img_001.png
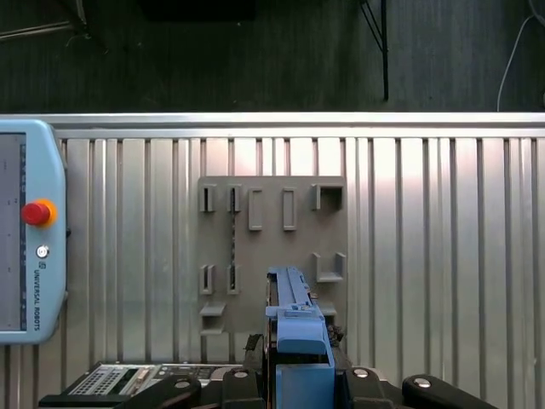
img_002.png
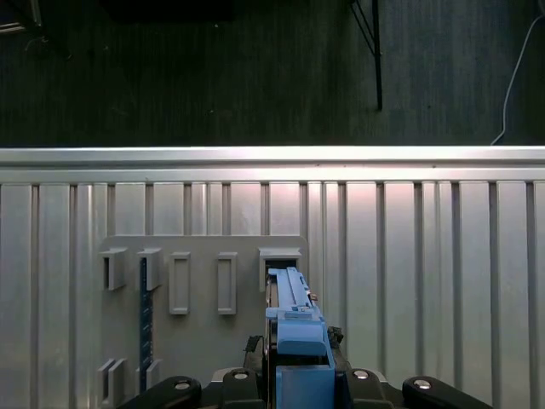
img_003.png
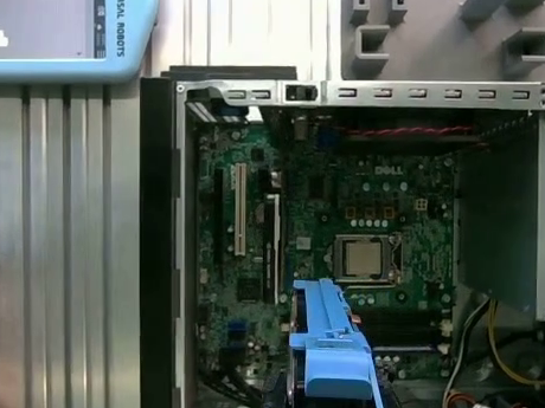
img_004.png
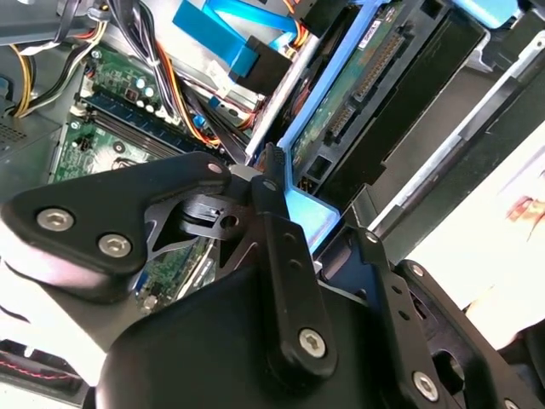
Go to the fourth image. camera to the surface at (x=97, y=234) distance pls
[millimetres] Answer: 70 mm.
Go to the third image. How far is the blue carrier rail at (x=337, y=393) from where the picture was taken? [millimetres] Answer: Somewhere near 129 mm.
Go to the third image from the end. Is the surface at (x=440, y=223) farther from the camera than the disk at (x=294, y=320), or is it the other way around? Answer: The surface at (x=440, y=223) is further.
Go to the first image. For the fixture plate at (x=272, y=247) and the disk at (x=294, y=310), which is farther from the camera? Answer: The fixture plate sits farther back.
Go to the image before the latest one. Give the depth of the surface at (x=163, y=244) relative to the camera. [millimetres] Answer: 296 mm or so.
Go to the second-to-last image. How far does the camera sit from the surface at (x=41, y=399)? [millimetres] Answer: Somewhere near 477 mm.
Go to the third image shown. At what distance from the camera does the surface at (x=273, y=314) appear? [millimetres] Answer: I'd estimate 445 mm.
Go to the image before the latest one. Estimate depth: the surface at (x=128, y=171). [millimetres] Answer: I'd say 472 mm.
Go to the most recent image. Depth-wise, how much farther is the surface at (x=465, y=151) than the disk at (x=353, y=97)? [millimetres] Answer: Depth difference is 26 mm.
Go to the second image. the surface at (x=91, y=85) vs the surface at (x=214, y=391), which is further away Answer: The surface at (x=91, y=85) is the more distant one.
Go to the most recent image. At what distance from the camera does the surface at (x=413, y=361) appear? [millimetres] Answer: Looks like 73 mm.
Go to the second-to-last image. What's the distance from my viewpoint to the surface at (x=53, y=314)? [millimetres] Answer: The depth is 476 mm.
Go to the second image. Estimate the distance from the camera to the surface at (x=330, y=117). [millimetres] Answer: Depth: 1171 mm.
